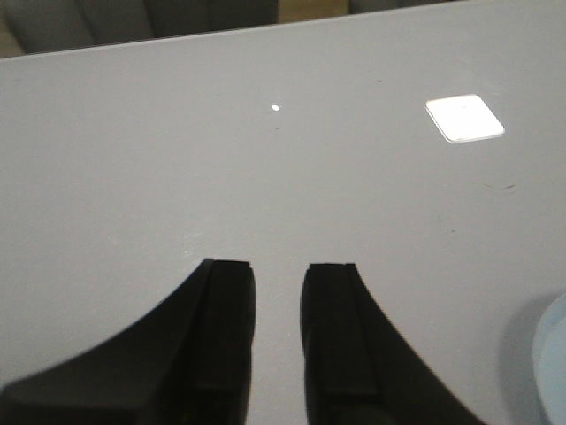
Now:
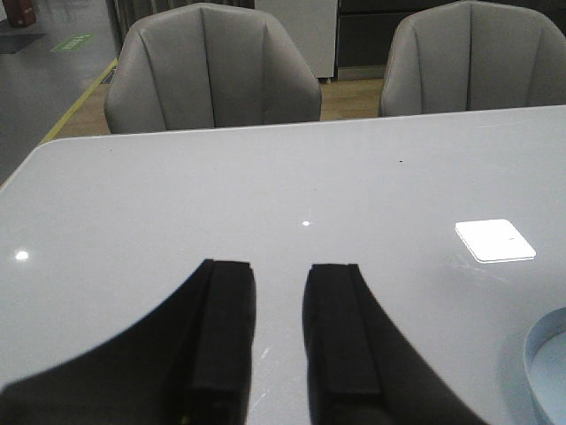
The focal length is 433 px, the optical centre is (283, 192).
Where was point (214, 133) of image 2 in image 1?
[155, 46]
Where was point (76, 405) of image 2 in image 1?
on the gripper
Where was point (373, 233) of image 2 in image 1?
[349, 187]
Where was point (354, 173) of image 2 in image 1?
[325, 103]
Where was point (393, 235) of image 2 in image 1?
[373, 189]
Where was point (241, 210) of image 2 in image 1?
[190, 162]
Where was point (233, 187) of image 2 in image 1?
[180, 129]
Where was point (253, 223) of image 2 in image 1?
[205, 181]
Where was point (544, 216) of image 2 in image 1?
[546, 153]
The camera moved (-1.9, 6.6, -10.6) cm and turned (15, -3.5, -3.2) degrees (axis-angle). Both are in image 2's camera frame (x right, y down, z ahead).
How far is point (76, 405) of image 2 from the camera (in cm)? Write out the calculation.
Same point in image 1: it moves with the camera, so can't triangulate
Depth ≈ 5.8 cm
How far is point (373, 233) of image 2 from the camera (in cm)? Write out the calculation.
Same point in image 1: (349, 187)
Lens distortion: small
Without the rotation = (349, 187) rotated by (-15, 3.5, 3.2) degrees = (376, 308)
Disparity in y = 308 − 233 = 75 px
Pixels from centre = 308 − 192 = 116 px
Depth = (focal length × move down − pixels from centre × move ahead) ÷ disparity = (433 × 6.6 − 116 × (-10.6)) ÷ 75 = (2857.8 − (-1229.6)) ÷ 75 = 4087.4 ÷ 75 = 54.5 cm
